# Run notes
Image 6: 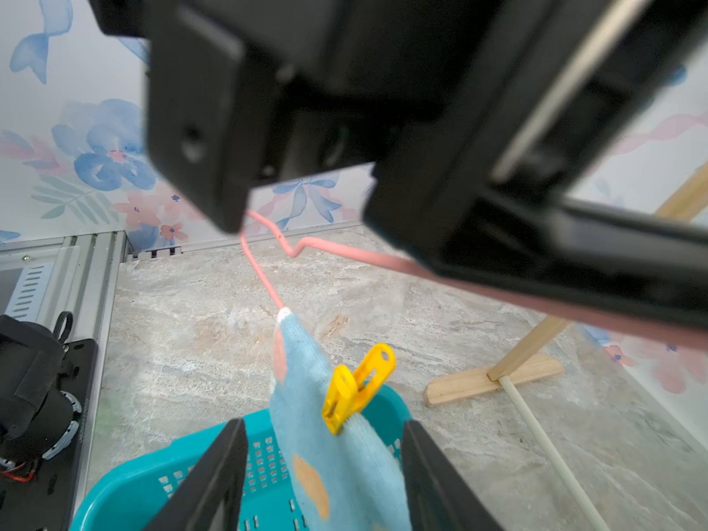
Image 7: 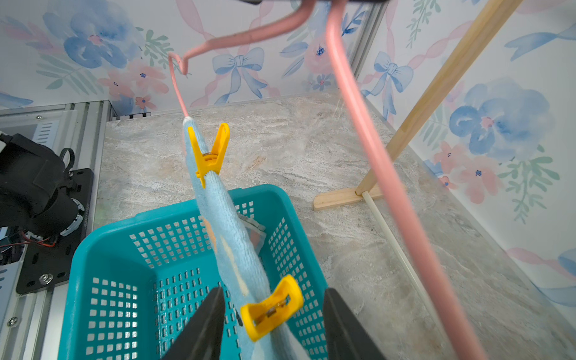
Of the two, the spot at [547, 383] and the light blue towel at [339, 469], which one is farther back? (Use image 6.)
Between the spot at [547, 383] and the light blue towel at [339, 469], the more distant from the lens is the spot at [547, 383].
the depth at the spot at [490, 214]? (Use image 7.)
The distance from the camera to the spot at [490, 214] is 0.475m.
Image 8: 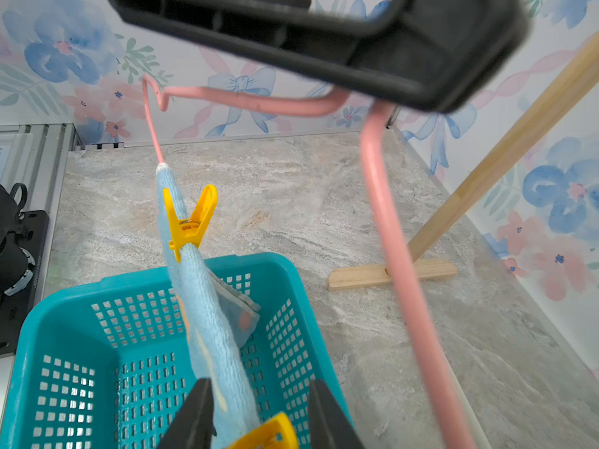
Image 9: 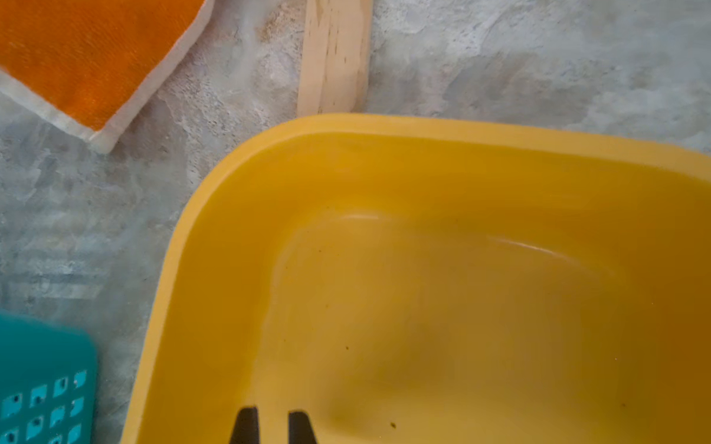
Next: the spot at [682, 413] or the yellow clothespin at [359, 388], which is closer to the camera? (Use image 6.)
Between the spot at [682, 413] and the yellow clothespin at [359, 388], the one closer to the camera is the yellow clothespin at [359, 388].
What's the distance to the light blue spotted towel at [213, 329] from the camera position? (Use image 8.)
Relative to the camera, the light blue spotted towel at [213, 329] sits at a depth of 0.138m.
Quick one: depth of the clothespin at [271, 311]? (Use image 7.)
The clothespin at [271, 311] appears at a camera distance of 0.093m.
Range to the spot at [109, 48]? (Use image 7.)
The photo places the spot at [109, 48] at a depth of 0.443m.
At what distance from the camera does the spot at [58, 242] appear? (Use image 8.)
Looking through the camera, the spot at [58, 242] is about 0.380m away.
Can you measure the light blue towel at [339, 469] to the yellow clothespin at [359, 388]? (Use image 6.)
Measured in 3D, the distance from the light blue towel at [339, 469] to the yellow clothespin at [359, 388] is 0.048m.
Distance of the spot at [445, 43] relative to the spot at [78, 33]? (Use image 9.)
The estimated distance from the spot at [445, 43] to the spot at [78, 33] is 0.151m.
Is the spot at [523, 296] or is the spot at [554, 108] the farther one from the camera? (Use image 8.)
Of the pair the spot at [523, 296] and the spot at [554, 108], the one farther out is the spot at [523, 296].
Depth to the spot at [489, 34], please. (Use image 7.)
The spot at [489, 34] lies at roughly 0.225m from the camera.
